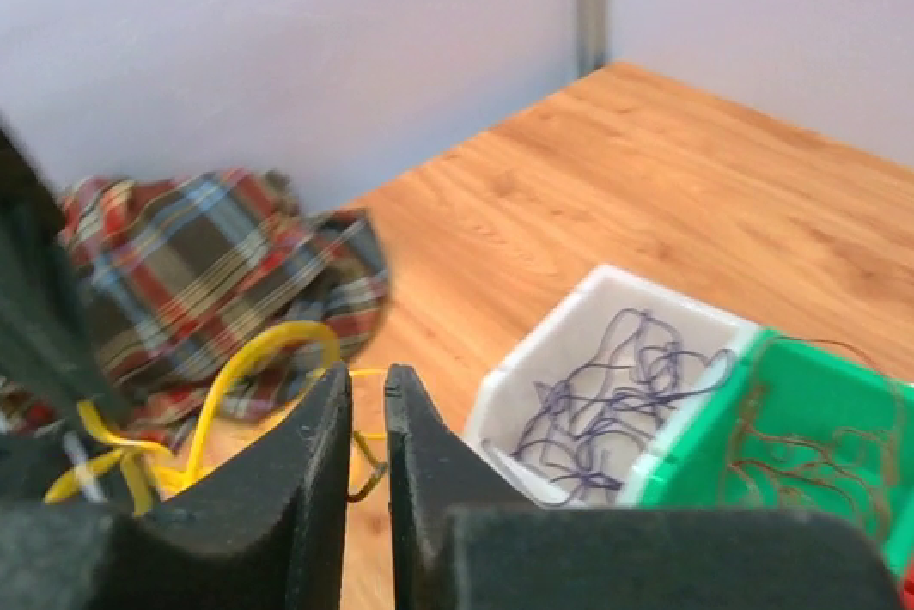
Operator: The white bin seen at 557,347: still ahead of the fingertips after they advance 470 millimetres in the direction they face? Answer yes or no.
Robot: No.
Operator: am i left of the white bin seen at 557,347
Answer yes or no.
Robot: Yes.
